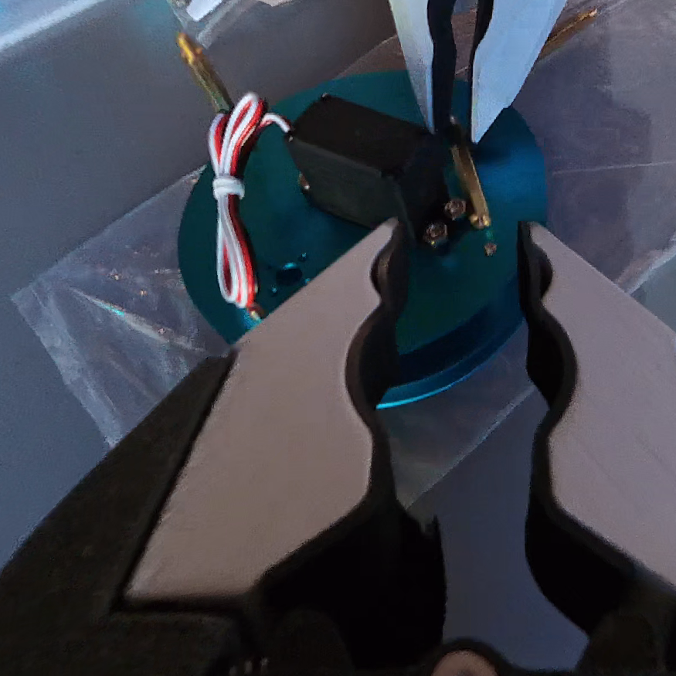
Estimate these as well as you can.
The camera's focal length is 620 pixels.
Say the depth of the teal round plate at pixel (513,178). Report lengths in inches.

7.3

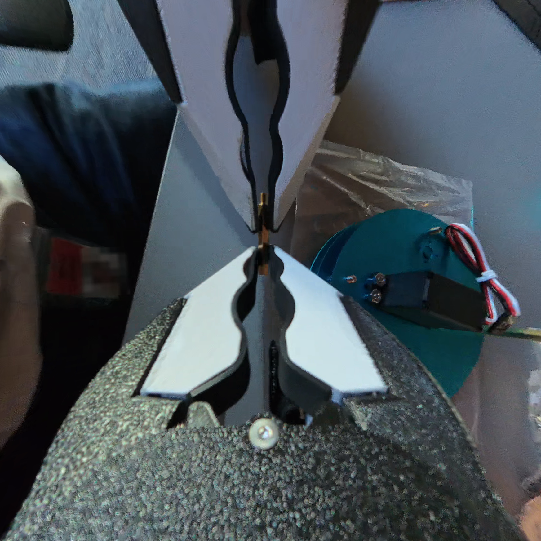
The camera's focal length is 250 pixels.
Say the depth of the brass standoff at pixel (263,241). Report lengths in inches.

5.4

